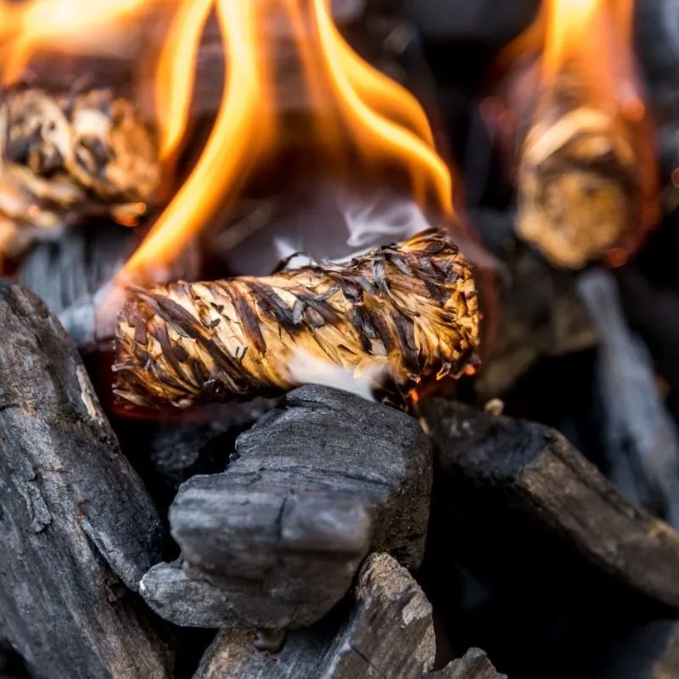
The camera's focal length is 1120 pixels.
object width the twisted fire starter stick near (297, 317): 0.023 m
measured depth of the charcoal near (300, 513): 0.185 m
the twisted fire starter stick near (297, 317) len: 0.073 m
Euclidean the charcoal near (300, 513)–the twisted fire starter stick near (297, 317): 0.049 m
